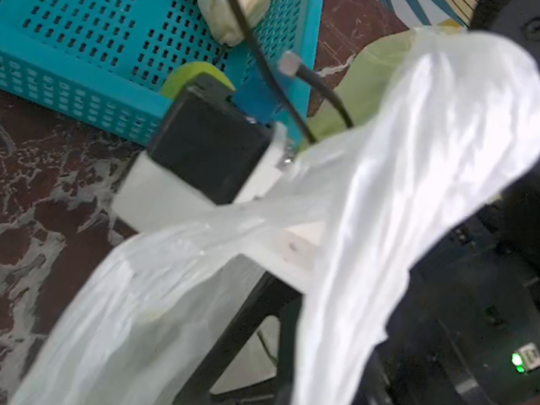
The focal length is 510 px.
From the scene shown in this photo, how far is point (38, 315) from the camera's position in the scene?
34.9 centimetres

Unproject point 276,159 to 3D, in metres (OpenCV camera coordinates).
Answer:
(0.002, -0.013, 0.153)

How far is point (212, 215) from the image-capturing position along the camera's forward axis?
0.499ft

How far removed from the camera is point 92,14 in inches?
17.36

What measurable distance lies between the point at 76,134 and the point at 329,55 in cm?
29.4

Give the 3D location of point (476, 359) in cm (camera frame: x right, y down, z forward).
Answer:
(6.2, 4.2, 15.5)

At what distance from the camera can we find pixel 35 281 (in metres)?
0.354

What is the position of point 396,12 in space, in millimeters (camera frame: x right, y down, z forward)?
(188, -262, 704)

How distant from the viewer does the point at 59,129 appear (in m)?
0.396

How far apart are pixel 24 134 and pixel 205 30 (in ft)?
0.641

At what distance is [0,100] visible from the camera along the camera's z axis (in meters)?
0.385

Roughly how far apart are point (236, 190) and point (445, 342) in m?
0.077

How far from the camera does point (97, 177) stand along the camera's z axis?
1.302 ft

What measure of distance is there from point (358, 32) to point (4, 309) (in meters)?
0.461

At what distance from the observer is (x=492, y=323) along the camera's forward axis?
15.4 centimetres

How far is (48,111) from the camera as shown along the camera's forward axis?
39.8cm
